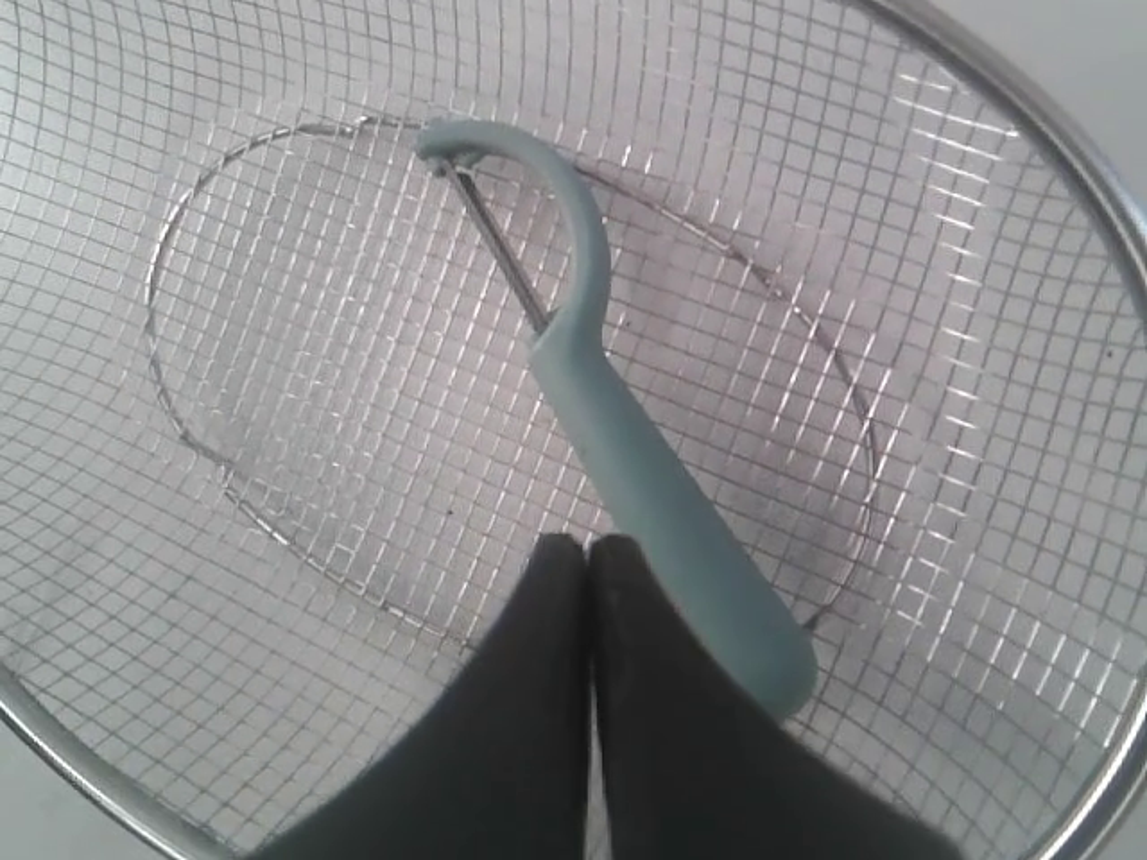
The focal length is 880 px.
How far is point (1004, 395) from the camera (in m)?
0.194
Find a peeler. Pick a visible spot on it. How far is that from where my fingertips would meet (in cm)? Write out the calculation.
Where the fingertips would meet: pixel (582, 640), depth ≈ 12.0 cm
Peeler: pixel (628, 468), depth ≈ 19.0 cm
Forward = object depth − fingertip depth = 19.0 − 12.0 = 7.0 cm
Right of the fingertips ≈ 1.1 cm
Down from the fingertips ≈ -1.7 cm
Straight-line distance = √(forward² + right² + down²) = √(7.0² + 1.1² + (-1.7)²) = 7.3 cm
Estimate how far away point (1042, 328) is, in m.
0.193
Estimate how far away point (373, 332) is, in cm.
23.8
